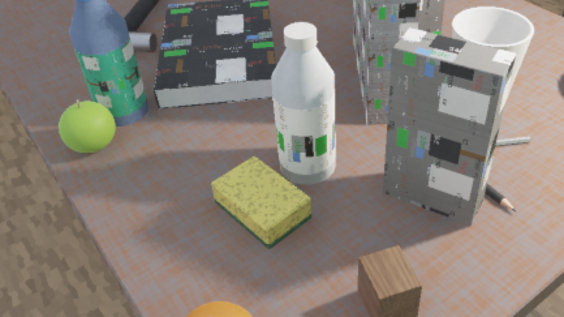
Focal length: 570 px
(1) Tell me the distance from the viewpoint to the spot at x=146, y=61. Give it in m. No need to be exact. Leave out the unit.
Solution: 0.81
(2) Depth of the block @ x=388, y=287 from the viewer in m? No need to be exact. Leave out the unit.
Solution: 0.45
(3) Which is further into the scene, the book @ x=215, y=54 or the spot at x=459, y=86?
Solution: book @ x=215, y=54
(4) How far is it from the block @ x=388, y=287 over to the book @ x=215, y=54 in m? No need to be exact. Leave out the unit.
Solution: 0.42
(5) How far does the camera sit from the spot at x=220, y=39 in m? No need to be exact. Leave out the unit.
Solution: 0.79
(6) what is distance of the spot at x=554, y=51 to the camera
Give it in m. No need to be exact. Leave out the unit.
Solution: 0.76
